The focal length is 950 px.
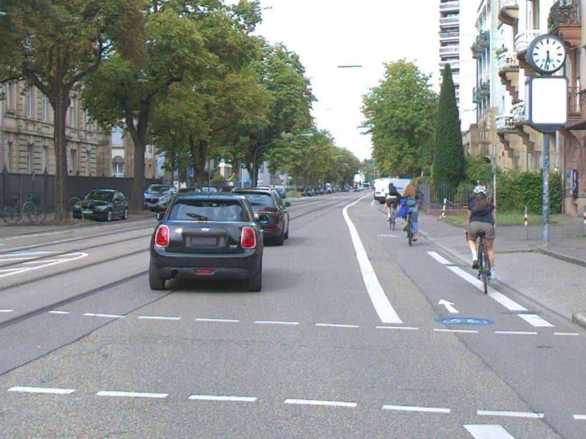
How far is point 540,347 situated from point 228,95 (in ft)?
195

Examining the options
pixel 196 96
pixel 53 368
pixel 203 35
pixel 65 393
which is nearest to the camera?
pixel 65 393

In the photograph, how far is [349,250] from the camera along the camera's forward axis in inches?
933

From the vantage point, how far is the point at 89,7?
38.4 m

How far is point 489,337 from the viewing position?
1016cm

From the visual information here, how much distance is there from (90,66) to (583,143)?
77.2 ft

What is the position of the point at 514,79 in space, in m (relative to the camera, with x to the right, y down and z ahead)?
(13.08, -7.84, 55.04)

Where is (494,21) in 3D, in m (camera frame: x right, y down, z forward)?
(14.50, -13.58, 67.15)

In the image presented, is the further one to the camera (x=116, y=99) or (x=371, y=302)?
(x=116, y=99)

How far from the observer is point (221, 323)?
1085 centimetres

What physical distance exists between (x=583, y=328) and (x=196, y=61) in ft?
127

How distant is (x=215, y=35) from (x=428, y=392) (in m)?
46.0

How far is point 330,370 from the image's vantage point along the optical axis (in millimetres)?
8095

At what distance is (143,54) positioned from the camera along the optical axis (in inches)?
1763

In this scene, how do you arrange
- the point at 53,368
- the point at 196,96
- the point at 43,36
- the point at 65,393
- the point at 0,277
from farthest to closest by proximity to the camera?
1. the point at 196,96
2. the point at 43,36
3. the point at 0,277
4. the point at 53,368
5. the point at 65,393

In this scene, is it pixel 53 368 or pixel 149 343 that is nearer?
pixel 53 368

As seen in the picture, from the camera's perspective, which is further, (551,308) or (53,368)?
(551,308)

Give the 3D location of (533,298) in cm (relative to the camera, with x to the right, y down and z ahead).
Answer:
(363, 114, 1423)

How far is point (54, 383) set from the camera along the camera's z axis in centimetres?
751

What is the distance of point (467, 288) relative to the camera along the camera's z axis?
1551 centimetres

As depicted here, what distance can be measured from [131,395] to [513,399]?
284cm

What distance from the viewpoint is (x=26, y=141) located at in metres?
62.8

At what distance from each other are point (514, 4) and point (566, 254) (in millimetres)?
39692
